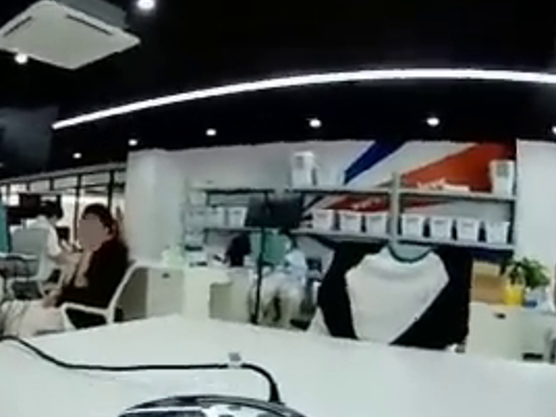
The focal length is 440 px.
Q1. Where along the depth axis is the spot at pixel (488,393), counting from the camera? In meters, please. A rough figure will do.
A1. The camera is 0.61m from the spot at pixel (488,393).

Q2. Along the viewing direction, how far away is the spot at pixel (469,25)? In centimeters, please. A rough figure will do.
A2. 317cm, roughly.

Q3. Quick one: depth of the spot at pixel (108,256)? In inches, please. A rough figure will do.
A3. The spot at pixel (108,256) sits about 94in away.

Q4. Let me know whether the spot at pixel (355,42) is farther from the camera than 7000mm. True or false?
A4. False

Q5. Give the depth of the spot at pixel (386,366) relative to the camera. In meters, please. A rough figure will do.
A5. The spot at pixel (386,366) sits about 0.78m away.

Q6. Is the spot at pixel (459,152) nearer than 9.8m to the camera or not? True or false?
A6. True

